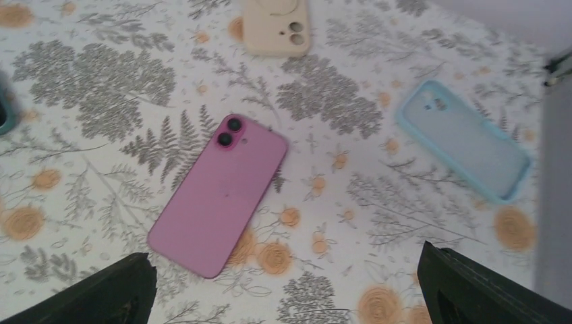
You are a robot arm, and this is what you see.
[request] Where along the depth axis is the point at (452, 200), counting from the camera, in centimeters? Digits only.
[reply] 30.4
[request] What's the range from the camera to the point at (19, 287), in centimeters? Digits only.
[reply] 22.7
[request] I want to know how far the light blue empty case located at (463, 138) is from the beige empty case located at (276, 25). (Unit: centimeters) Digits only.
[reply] 25.0
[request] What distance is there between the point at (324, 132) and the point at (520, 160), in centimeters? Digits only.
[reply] 23.2
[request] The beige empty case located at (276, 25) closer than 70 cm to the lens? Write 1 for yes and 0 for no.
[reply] 1
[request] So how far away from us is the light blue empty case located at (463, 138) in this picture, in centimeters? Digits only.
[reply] 32.9
